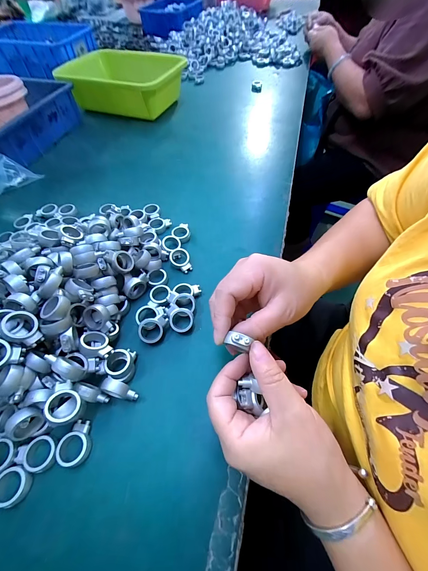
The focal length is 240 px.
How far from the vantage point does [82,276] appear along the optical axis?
25.8cm

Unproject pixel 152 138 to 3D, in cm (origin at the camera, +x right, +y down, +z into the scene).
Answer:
(-13.0, -30.9, 51.5)

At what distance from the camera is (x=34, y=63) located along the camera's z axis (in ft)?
2.31

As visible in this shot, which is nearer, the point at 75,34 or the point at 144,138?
the point at 144,138

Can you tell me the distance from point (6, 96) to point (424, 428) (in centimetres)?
70.9

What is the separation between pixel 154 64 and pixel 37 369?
2.317 feet

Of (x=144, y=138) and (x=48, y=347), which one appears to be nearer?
(x=48, y=347)

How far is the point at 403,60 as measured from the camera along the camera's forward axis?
53.0 centimetres

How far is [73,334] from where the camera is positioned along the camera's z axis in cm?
22.9

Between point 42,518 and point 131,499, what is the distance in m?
0.07

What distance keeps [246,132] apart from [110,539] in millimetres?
630

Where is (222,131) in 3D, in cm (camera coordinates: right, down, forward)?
(1.8, -32.5, 51.5)

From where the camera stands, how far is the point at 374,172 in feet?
2.59

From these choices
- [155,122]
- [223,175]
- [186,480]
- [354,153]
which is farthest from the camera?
[354,153]

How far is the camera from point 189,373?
24.9 centimetres

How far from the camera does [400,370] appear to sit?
0.17 m

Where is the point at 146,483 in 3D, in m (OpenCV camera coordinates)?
(-0.055, 0.161, 0.198)

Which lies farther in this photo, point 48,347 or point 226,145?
point 226,145

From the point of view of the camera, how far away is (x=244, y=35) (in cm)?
73.8

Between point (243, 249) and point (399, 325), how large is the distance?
203 millimetres

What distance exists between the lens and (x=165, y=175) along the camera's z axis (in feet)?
1.49

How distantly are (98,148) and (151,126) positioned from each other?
0.13 m

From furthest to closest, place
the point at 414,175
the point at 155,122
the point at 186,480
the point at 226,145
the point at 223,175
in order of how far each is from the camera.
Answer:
1. the point at 155,122
2. the point at 226,145
3. the point at 223,175
4. the point at 414,175
5. the point at 186,480
